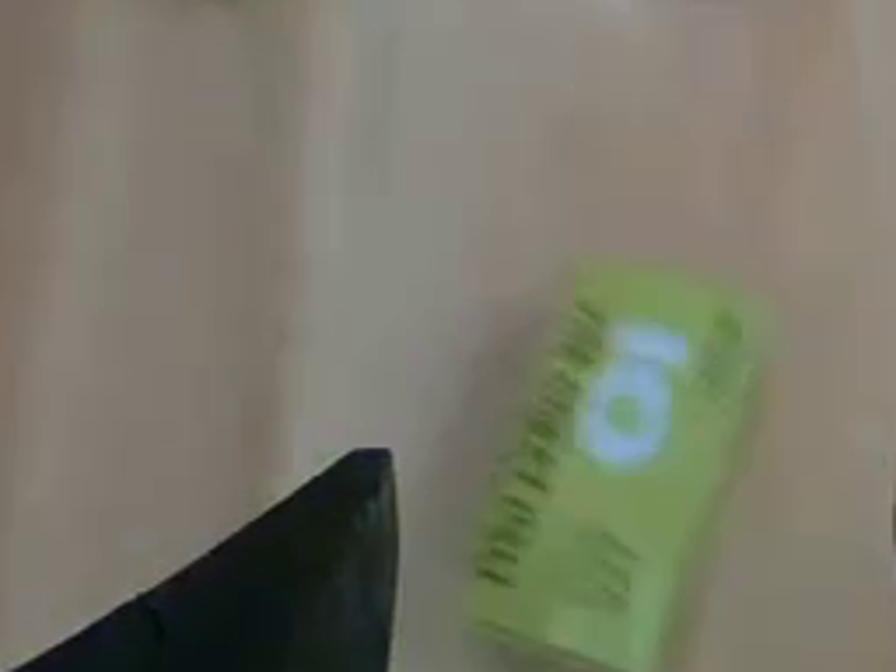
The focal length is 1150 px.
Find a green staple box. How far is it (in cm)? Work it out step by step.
Location: (638, 407)
Opposite edges: (553, 656), (681, 278)
Size in pixels = √((681 − 553)² + (656 − 278)²) = 399 px
Real size ≈ 5.2 cm
Distance from the camera = focal length × real size / size in pixels = 1150 × 5.2 / 399 = 15.0 cm
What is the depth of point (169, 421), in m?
0.174
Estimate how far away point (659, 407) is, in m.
0.150
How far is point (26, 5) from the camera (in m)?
0.208
